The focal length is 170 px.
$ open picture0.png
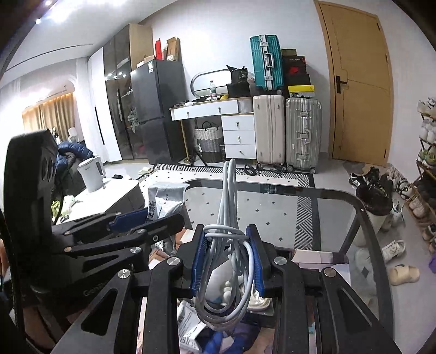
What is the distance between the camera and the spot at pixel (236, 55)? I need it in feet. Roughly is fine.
About 5 ft.
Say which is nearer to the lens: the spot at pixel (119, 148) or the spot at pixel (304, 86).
The spot at pixel (304, 86).
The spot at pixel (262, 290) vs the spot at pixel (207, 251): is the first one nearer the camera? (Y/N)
Y.
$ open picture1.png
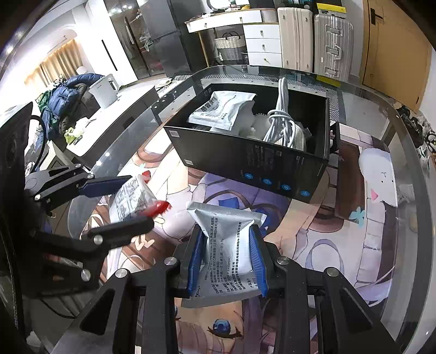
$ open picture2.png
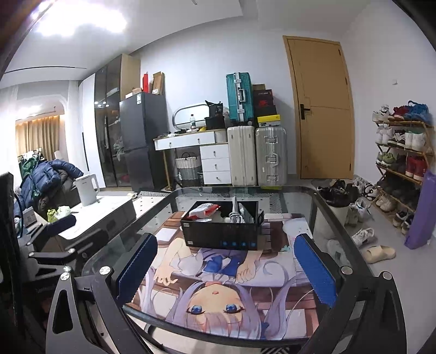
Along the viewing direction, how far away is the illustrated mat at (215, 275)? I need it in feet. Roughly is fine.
About 1 ft.
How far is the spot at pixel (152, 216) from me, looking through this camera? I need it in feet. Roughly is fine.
About 2 ft.
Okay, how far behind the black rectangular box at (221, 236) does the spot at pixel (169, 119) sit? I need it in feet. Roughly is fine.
About 6 ft.
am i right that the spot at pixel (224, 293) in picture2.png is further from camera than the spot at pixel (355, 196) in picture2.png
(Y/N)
N.
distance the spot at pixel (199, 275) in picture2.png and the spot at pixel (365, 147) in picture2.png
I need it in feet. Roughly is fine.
About 8 ft.
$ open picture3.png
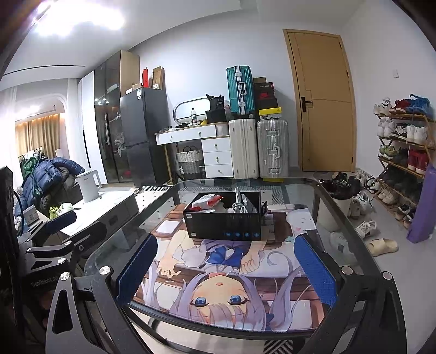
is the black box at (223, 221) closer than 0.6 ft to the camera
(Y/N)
N.
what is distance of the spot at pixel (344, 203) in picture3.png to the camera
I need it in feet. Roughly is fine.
About 3 ft.
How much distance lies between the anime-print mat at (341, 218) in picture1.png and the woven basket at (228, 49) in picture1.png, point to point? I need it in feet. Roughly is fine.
About 6 ft.
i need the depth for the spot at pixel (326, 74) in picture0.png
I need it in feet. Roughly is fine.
About 4 ft.
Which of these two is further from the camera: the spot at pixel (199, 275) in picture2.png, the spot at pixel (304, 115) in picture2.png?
The spot at pixel (304, 115) in picture2.png.
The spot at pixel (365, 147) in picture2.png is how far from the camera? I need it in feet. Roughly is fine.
About 5 ft.
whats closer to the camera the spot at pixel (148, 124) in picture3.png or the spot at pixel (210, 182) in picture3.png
The spot at pixel (210, 182) in picture3.png.
